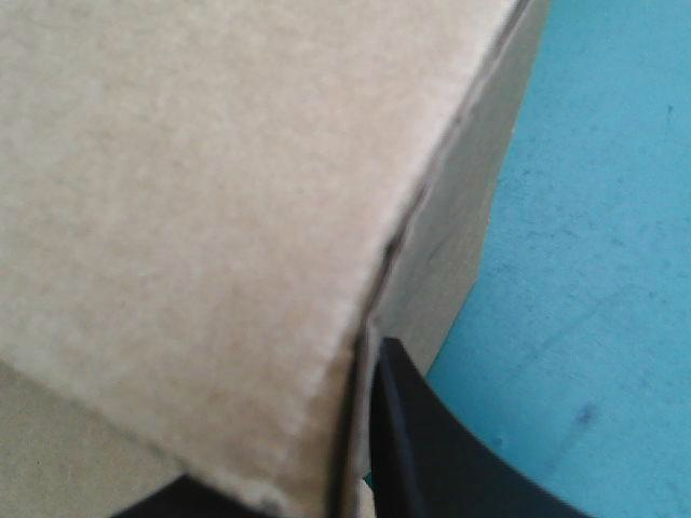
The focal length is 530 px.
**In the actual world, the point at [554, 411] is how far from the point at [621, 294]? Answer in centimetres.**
5.8 centimetres

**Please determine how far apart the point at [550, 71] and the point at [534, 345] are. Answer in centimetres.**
13.3 centimetres

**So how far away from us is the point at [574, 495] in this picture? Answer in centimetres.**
21.7 centimetres

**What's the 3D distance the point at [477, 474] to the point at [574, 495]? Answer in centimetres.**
18.1 centimetres

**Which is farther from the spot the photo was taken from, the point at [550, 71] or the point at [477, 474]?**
the point at [550, 71]

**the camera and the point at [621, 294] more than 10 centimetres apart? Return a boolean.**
true

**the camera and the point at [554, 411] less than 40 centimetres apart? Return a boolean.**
true

